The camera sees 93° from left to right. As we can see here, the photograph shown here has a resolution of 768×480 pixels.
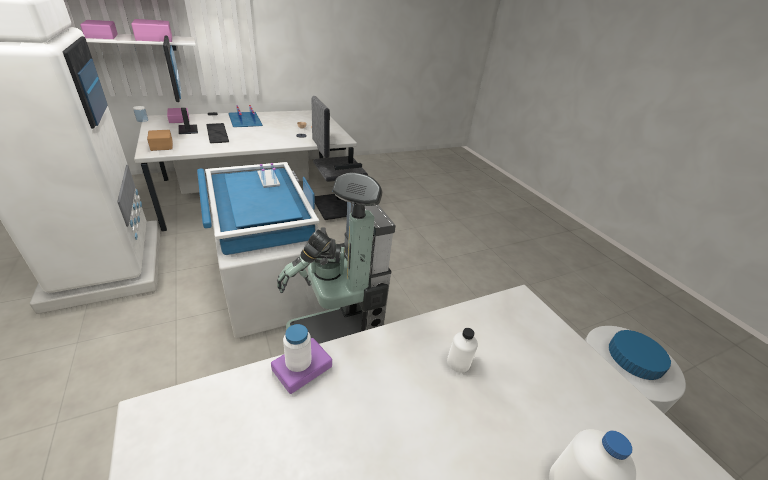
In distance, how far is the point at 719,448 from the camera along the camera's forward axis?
2.31 m

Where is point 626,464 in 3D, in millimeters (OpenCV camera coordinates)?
(755, 699, 1128)

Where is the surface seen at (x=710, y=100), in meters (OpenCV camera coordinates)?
(2.935, -1.254, 3.257)

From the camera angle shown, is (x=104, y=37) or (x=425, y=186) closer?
(x=104, y=37)

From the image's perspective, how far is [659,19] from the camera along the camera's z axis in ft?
11.49

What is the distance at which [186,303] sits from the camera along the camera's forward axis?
2880 mm

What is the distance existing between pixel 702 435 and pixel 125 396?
368.9 cm

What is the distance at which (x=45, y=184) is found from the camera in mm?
2269

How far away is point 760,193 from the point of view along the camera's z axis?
10.045 ft

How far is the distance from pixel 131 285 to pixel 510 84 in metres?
5.27

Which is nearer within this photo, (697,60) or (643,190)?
(697,60)

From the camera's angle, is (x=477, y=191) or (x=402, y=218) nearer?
(x=402, y=218)

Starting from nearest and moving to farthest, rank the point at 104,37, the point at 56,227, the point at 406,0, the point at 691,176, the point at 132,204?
1. the point at 56,227
2. the point at 132,204
3. the point at 104,37
4. the point at 691,176
5. the point at 406,0

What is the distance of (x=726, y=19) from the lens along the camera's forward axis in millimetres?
3069

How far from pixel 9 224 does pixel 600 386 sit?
11.603 feet

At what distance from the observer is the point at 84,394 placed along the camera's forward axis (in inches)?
87.14

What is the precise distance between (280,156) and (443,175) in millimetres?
2355

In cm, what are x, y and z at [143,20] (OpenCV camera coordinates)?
(-231.2, -211.0, 348.3)

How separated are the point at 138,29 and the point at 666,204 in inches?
212.49

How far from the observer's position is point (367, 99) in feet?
17.14

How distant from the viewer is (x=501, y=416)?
1.52m

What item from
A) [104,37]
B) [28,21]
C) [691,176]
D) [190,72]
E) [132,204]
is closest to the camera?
[28,21]

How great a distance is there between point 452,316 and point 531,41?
14.842 ft
